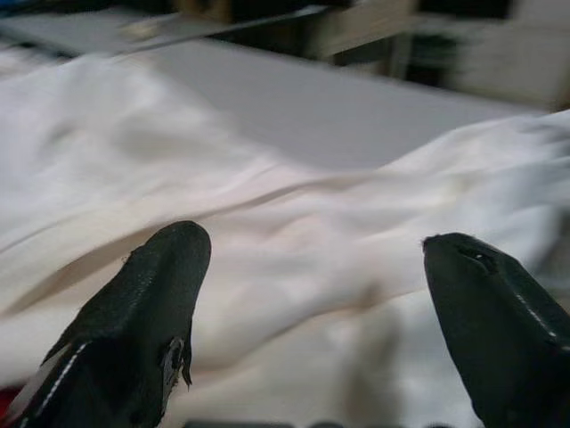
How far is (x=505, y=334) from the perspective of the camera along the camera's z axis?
0.220 ft

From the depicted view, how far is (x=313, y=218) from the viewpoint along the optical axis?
182mm

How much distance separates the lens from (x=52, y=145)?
201 mm

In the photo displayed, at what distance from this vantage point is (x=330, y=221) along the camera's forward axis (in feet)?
0.600

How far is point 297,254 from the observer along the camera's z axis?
158 mm

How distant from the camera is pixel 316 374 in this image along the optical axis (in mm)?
125

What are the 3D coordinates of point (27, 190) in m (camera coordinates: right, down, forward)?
(-0.125, -0.014, 0.170)

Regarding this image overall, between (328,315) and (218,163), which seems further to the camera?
(218,163)

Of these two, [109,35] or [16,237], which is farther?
[109,35]

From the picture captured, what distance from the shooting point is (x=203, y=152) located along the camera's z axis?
20.4 centimetres

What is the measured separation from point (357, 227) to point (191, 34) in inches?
32.95

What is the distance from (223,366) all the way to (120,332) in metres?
0.072

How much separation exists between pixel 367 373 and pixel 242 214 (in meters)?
0.087

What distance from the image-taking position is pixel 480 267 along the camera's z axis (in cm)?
7.6

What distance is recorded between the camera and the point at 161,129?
0.674 feet

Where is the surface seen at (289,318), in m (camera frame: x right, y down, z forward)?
(0.001, 0.037, 0.131)

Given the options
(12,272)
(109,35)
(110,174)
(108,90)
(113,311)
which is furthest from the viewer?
(109,35)

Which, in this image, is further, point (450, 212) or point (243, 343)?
point (450, 212)

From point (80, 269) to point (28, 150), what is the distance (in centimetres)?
10.9

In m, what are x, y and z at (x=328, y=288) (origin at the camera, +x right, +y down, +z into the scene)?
(0.016, 0.028, 0.143)

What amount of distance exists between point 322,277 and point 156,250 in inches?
3.32

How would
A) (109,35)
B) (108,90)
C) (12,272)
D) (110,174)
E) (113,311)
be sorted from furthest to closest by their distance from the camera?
(109,35) > (108,90) > (110,174) > (12,272) > (113,311)

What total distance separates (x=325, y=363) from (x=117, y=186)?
4.96 inches
